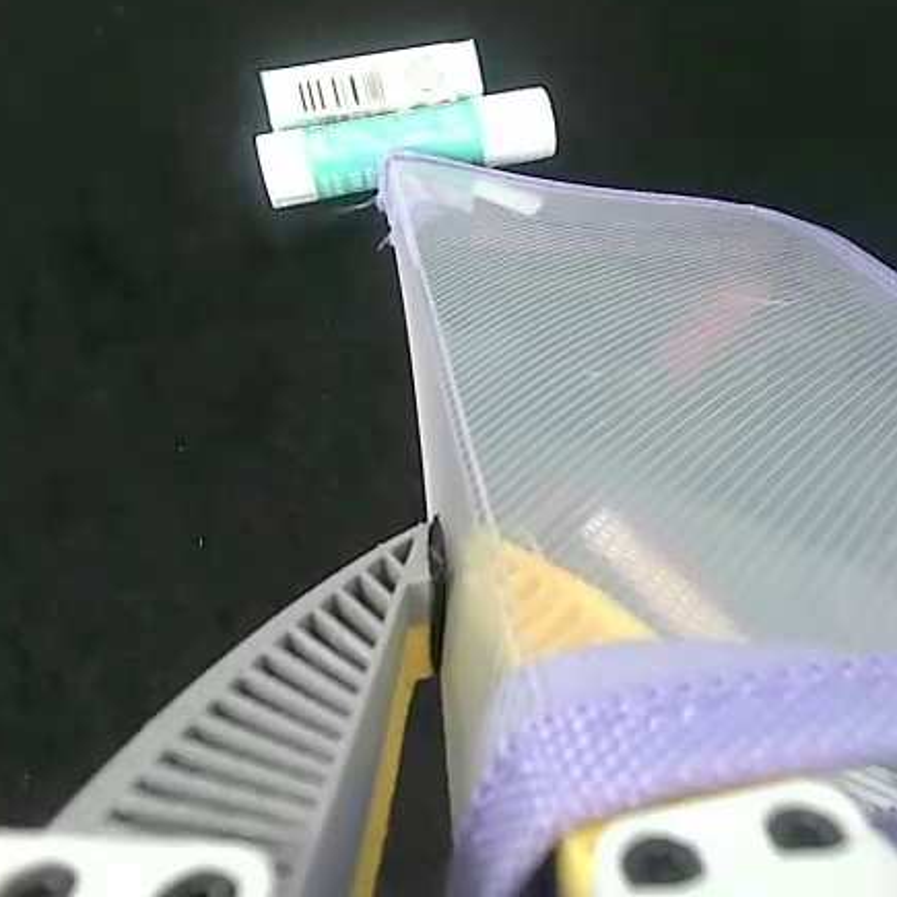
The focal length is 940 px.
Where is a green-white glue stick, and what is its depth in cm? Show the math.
Location: (508, 128)
Edge pixels: (263, 172), (553, 122)
Apparent span = sqrt((553 - 263)^2 + (172 - 122)^2) = 294 px
True span ≈ 8.1 cm
Depth = focal length * true span / apparent span = 940 * 8.1 / 294 = 25.9 cm
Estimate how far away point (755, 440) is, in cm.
21.9
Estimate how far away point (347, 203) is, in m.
0.270
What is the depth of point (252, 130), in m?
0.273
